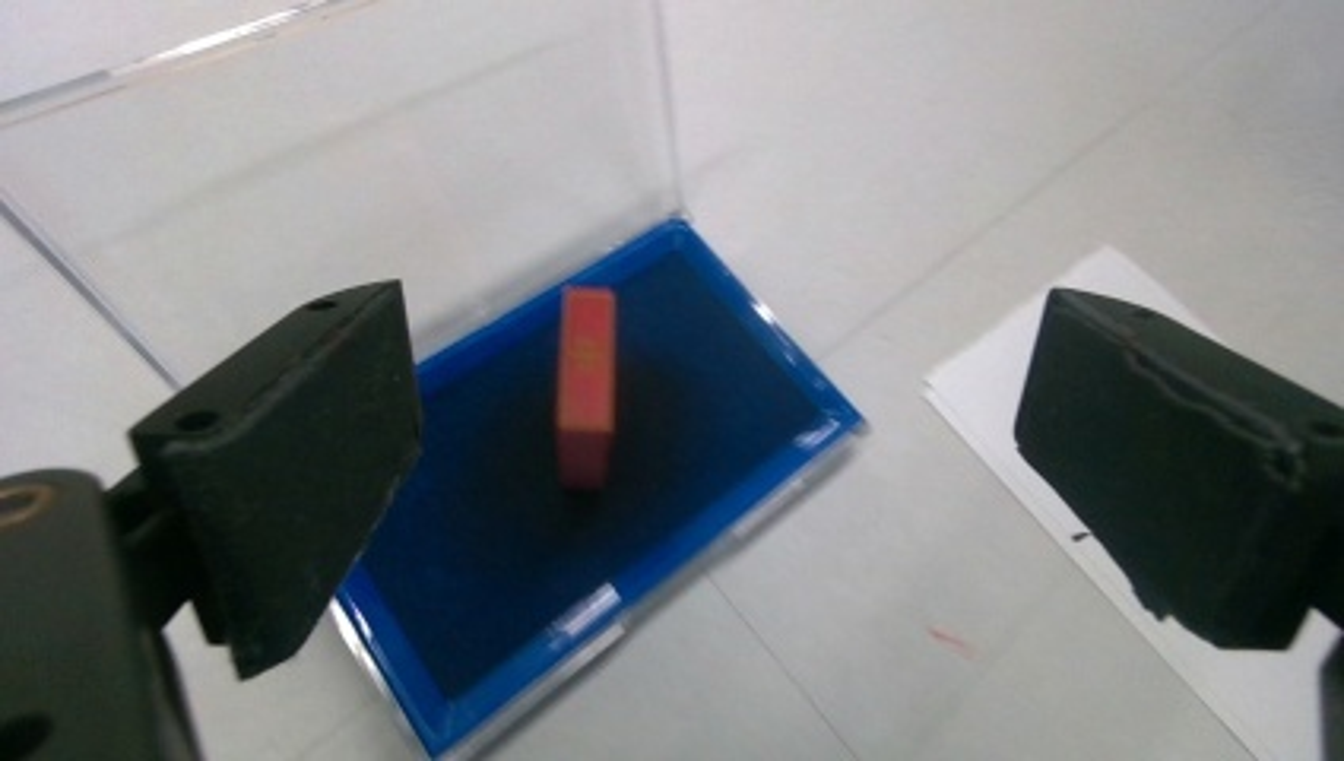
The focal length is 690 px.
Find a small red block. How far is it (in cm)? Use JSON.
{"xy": [588, 385], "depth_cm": 14.5}
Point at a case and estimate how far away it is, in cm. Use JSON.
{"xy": [477, 585], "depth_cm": 15.9}
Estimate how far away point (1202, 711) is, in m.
0.18
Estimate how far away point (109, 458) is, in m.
0.17
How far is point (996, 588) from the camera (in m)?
0.19
